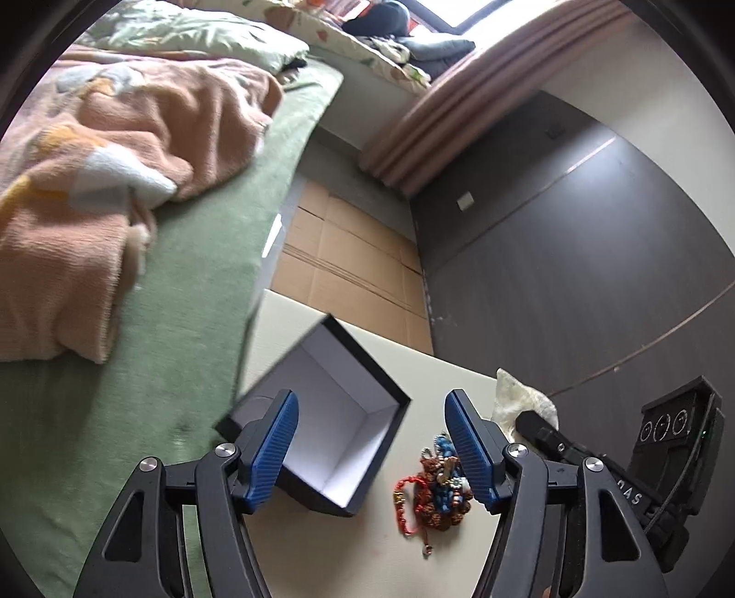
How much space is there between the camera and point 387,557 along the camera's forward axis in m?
0.196

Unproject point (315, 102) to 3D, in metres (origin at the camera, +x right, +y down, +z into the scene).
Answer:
(-0.147, -0.590, 0.591)

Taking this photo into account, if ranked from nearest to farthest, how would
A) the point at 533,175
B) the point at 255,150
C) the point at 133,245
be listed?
the point at 133,245 < the point at 255,150 < the point at 533,175

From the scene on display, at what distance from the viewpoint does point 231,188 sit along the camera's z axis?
0.921 ft

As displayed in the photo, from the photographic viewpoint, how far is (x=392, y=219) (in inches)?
57.04

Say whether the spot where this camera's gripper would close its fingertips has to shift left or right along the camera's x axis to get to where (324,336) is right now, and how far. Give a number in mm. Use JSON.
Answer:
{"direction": "left", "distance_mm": 37}

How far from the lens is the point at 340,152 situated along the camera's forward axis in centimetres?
145.1

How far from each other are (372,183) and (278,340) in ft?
4.972

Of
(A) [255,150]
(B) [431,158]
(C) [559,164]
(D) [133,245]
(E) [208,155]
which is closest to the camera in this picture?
(D) [133,245]

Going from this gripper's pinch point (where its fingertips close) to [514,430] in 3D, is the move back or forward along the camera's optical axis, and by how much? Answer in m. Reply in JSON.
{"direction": "forward", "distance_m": 0.031}

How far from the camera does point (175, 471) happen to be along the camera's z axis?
2.52 inches

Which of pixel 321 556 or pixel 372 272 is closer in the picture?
pixel 321 556

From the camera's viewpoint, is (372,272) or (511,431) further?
(372,272)

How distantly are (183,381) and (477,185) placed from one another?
4.729 ft

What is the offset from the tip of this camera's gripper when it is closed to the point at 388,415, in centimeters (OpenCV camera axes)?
(1.6, 4.6, 9.9)

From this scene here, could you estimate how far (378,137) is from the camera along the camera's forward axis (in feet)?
4.318

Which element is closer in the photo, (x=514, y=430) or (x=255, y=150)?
(x=514, y=430)

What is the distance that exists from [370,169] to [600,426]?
155.9 centimetres

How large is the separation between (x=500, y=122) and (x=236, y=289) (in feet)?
5.540

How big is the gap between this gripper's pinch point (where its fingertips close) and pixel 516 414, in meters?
0.109

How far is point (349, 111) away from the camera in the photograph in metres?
1.239

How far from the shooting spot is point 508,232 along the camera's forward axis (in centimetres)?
98.9

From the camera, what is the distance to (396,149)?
1300 millimetres

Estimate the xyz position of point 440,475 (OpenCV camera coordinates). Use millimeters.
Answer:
(70, 154, 244)

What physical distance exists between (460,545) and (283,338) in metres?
0.317

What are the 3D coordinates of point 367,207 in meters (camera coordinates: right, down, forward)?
(-0.012, -0.563, 1.344)

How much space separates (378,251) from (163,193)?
1082 mm
